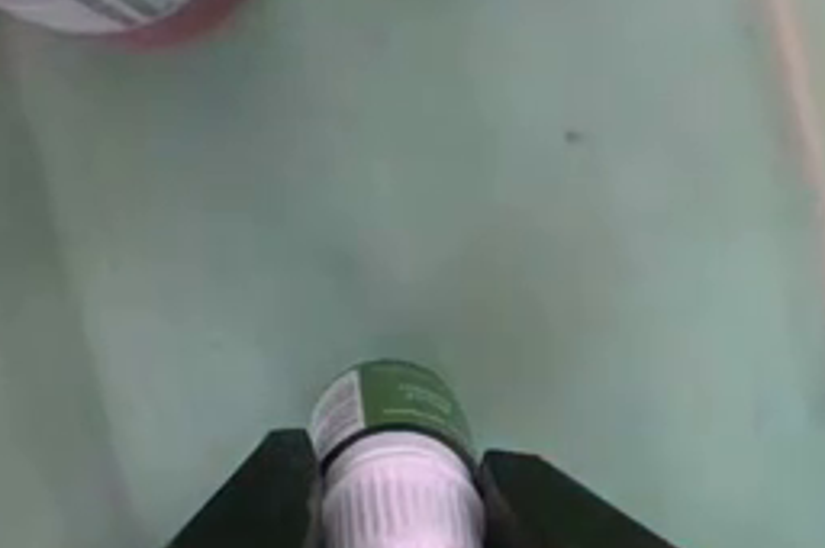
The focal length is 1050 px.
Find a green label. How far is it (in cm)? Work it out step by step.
Location: (394, 394)
Endpoints: (313, 411), (458, 408)
Apparent size = sqrt((458 - 313)^2 + (411 - 408)^2) = 145 px
True size ≈ 1.7 cm
Depth = focal length * true size / apparent size = 1050 * 1.7 / 145 = 12.3 cm
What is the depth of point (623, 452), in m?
0.136
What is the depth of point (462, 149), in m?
0.132
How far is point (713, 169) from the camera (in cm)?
13.1
